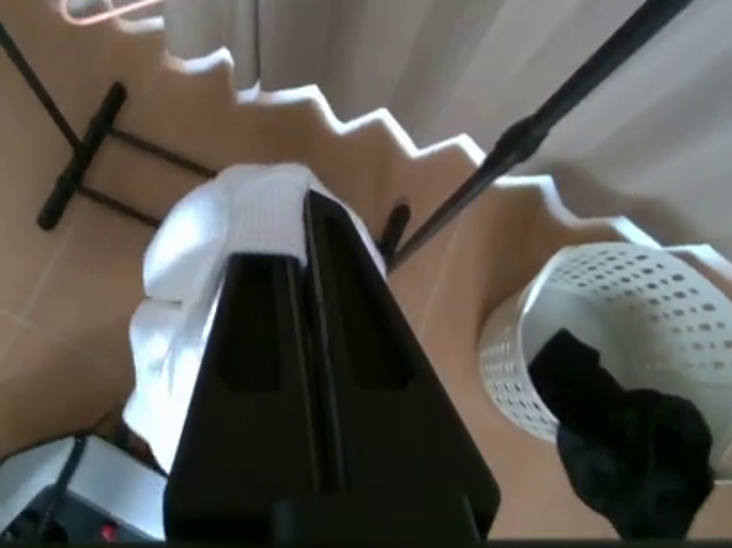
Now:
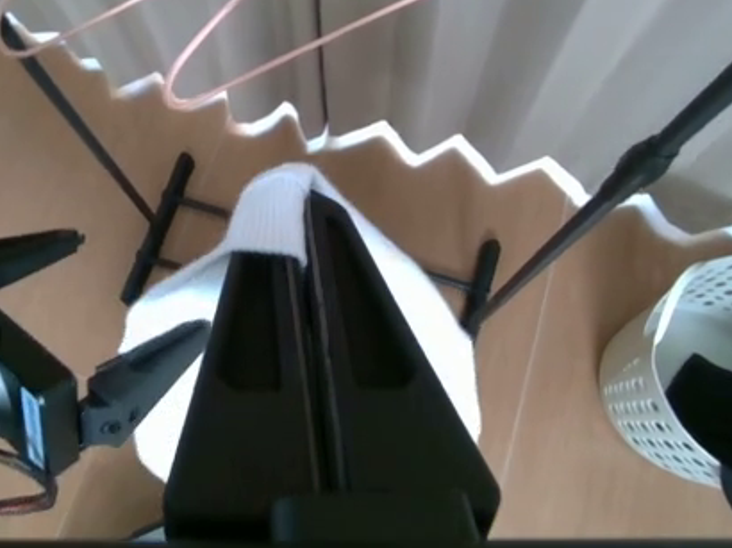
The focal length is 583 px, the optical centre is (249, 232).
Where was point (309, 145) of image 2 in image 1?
[241, 95]
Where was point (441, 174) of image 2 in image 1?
[365, 142]
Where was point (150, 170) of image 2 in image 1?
[80, 94]
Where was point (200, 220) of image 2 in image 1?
[127, 152]
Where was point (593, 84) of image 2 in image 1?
[512, 68]
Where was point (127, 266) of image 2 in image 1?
[47, 191]
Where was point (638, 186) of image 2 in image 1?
[512, 163]
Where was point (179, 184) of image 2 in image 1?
[109, 113]
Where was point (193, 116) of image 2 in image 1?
[130, 45]
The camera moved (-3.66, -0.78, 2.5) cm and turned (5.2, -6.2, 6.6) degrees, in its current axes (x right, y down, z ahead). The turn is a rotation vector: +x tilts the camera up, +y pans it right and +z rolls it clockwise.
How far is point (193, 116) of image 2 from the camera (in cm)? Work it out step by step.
In image 1: (130, 45)
Lens distortion: small
Without the rotation = (130, 45) rotated by (-5.2, 6.2, -6.6) degrees = (180, 115)
Disparity in x = 180 - 193 = -13 px
Pixels from centre = 180 - 249 = -69 px
Depth = (focal length * move right - pixels from centre * move ahead) / disparity = (583 * (-3.66) - (-69) * 2.5) / (-13) = (-2133.78 - (-172.5)) / (-13) = -1961.28 / (-13) = 150.9 cm
